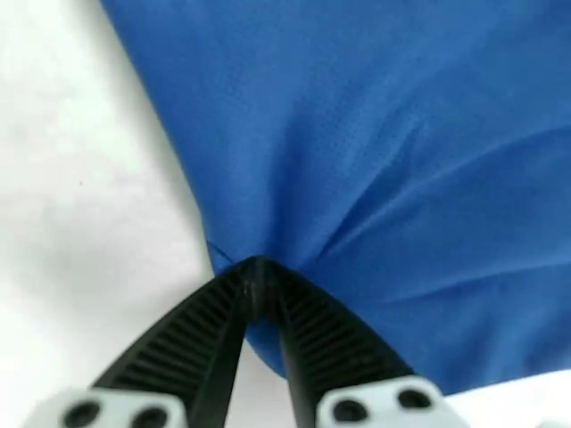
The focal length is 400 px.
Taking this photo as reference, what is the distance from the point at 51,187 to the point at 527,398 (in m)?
0.187

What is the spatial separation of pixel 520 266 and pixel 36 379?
0.172 meters

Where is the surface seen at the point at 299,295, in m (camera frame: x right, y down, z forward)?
(0.004, 0.022, 0.110)

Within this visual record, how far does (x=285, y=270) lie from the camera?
0.122 metres

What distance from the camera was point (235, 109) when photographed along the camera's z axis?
0.362 ft

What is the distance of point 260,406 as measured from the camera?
0.504 ft

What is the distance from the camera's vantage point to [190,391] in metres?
0.080

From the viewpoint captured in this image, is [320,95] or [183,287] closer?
[320,95]

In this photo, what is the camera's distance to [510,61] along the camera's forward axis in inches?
4.49

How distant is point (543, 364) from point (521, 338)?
0.56 inches

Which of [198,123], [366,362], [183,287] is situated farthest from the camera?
[183,287]

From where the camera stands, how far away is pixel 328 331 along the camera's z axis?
3.80 inches

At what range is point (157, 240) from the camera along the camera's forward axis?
128 mm

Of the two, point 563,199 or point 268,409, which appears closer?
point 563,199

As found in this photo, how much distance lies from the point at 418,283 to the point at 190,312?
2.92 inches

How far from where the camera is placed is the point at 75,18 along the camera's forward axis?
0.105 meters

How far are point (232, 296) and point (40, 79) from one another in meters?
0.079

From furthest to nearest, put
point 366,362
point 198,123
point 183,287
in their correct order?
point 183,287
point 198,123
point 366,362

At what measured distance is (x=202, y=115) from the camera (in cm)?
11.0

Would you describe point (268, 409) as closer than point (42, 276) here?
No

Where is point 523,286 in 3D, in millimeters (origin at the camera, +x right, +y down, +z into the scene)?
(80, 24, 137)

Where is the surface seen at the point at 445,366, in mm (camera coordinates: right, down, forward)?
(56, 53, 142)

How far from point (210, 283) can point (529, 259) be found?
10.2cm
